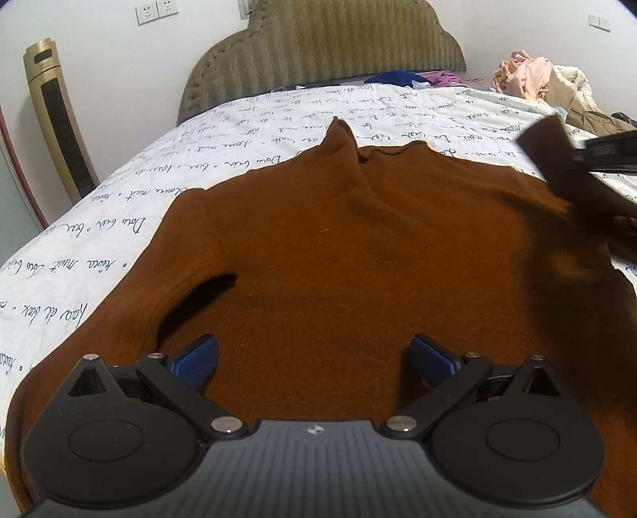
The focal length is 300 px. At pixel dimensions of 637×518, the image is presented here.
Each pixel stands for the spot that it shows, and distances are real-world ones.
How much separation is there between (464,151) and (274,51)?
1.118m

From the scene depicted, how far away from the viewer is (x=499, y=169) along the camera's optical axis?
304mm

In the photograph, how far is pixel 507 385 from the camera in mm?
80

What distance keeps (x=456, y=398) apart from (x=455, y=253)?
0.155 metres

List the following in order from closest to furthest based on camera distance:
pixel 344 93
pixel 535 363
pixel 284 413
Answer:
1. pixel 535 363
2. pixel 284 413
3. pixel 344 93

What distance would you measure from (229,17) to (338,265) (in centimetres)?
132.7

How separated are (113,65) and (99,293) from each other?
3.709 ft

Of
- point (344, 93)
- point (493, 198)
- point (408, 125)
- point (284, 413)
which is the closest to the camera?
point (284, 413)

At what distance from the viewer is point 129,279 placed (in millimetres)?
205

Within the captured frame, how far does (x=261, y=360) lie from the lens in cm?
15.6

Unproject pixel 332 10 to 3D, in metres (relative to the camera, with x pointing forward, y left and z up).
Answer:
(1.060, -0.093, 1.247)

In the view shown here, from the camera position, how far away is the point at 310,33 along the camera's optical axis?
1.087m

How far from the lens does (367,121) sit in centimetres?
48.8

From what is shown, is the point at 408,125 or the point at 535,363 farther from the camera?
the point at 408,125

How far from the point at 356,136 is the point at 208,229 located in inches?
11.95

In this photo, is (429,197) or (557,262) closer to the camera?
(557,262)

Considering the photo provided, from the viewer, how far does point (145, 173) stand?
0.380 meters

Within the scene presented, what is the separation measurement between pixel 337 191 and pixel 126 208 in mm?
259

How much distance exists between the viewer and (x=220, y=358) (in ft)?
0.517

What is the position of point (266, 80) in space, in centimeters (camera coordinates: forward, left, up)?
(112.2, 20.6, 81.3)

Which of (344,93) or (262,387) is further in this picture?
(344,93)

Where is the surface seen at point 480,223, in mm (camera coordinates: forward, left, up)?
(225, -142, 35)

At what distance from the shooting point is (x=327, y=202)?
0.267 m
